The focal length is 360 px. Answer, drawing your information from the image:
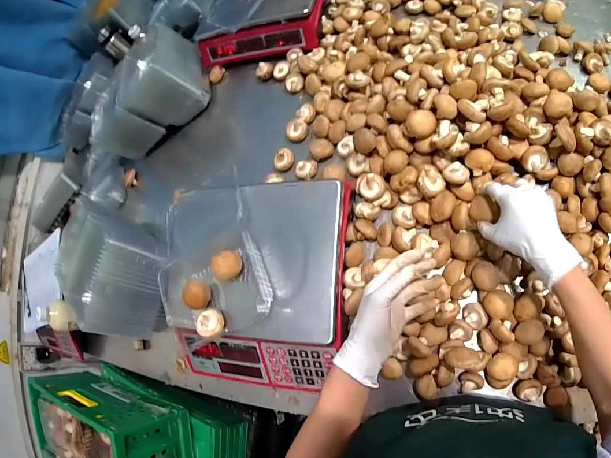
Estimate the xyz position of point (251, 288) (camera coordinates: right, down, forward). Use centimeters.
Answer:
(-7.6, 7.9, 48.5)

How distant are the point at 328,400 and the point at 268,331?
13.7 cm

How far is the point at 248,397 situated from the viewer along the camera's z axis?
1.859ft

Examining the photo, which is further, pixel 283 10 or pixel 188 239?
pixel 283 10

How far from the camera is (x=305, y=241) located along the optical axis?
479mm

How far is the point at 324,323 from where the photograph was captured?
1.433ft

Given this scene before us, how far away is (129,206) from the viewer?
2.643 feet

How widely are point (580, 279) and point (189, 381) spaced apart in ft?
2.186

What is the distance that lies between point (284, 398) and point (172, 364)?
10.26 inches

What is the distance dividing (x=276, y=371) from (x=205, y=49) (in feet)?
2.265

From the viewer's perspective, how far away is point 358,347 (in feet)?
1.162

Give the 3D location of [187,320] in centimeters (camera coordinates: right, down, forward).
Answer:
(-19.0, 13.5, 52.2)

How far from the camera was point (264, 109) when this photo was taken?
0.709m

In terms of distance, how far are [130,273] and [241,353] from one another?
0.216 m

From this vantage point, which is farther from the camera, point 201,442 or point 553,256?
point 201,442

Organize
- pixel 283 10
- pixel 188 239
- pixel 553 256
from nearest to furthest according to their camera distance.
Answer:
1. pixel 553 256
2. pixel 188 239
3. pixel 283 10

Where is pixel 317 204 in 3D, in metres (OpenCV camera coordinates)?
(0.016, -0.033, 0.477)

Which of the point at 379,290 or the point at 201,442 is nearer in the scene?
the point at 379,290

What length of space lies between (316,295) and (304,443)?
7.35 inches

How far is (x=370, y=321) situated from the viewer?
13.94 inches

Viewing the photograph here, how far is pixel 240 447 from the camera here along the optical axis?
27.42 inches

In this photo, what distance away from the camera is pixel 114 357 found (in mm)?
734

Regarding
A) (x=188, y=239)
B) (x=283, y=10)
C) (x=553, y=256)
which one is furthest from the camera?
(x=283, y=10)
